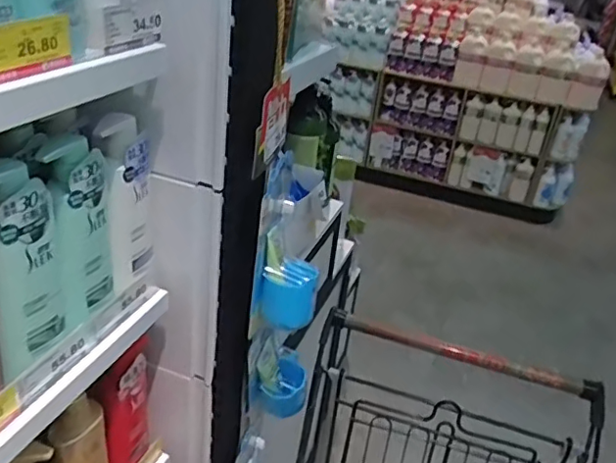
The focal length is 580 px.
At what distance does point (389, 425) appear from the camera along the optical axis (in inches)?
35.94

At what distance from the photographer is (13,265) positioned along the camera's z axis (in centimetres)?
49.2

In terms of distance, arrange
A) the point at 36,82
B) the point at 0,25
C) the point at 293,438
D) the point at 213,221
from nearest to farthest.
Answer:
the point at 0,25
the point at 36,82
the point at 213,221
the point at 293,438

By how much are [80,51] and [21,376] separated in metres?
0.297

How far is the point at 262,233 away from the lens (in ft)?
2.354

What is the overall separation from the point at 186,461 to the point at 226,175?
0.506m

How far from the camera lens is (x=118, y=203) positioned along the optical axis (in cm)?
61.9

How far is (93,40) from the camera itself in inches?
19.85

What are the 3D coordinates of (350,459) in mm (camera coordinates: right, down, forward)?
(71, 384, 977)

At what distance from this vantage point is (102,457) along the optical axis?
71.8 cm

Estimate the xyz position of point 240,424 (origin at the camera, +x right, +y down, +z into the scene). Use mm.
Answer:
(-104, 295, 886)

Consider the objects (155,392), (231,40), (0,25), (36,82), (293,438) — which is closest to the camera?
(0,25)

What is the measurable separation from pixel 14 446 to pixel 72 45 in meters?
0.402

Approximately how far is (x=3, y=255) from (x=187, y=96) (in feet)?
0.817

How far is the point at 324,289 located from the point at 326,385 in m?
0.336

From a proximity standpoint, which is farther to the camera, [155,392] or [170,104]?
[155,392]

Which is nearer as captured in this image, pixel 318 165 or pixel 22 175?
pixel 22 175

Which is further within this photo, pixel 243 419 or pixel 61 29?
pixel 243 419

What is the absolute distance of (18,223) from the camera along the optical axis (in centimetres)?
48.1

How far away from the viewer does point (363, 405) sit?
3.050 feet

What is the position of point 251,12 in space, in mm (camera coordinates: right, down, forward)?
(-57, -218, 577)

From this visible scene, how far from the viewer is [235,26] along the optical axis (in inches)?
22.78

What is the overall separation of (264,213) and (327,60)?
0.356 m
